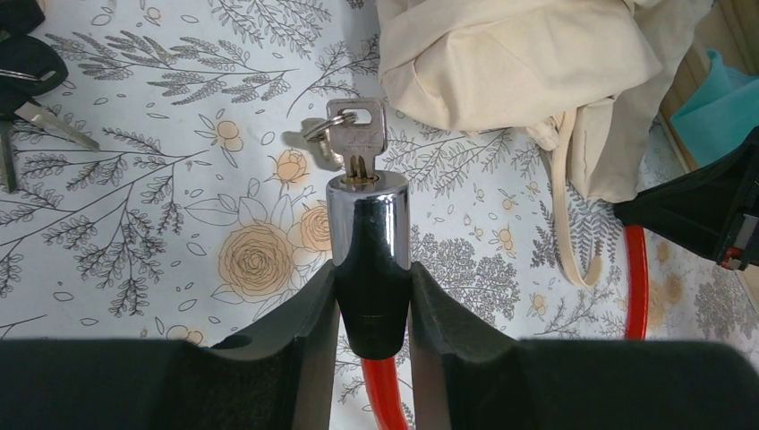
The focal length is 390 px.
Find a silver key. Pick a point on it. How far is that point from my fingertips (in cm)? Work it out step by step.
Where the fingertips would meet: at (375, 267), depth ≈ 14.9 cm
Silver key: at (356, 139), depth ≈ 11.3 cm
Forward = object depth - fingertip depth = 11.3 - 14.9 = -3.6 cm
Right of the fingertips ≈ -0.5 cm
Down from the fingertips ≈ -4.2 cm
Total distance = sqrt(forward^2 + right^2 + down^2) = sqrt((-3.6)^2 + (-0.5)^2 + (-4.2)^2) = 5.6 cm
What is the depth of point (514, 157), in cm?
30.0
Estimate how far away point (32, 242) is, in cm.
16.5
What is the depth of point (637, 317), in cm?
34.6
